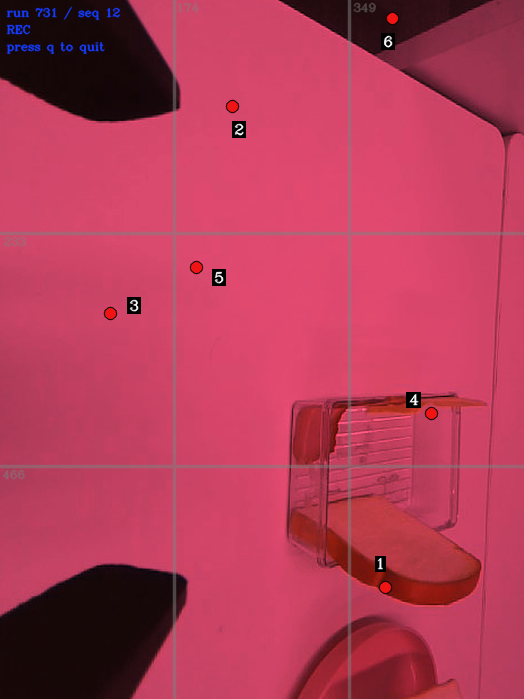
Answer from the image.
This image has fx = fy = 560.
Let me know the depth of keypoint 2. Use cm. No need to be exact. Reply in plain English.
42 cm.
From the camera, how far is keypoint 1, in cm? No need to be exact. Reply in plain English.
Somewhere near 40 cm.
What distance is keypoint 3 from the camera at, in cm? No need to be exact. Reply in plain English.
Looks like 37 cm.
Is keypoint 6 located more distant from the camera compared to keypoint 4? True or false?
True.
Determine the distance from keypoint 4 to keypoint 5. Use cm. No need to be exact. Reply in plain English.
They're about 30 cm apart.
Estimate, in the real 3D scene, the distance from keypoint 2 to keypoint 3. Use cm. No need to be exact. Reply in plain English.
It comes to 18 cm.
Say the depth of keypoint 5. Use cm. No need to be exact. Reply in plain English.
41 cm, roughly.
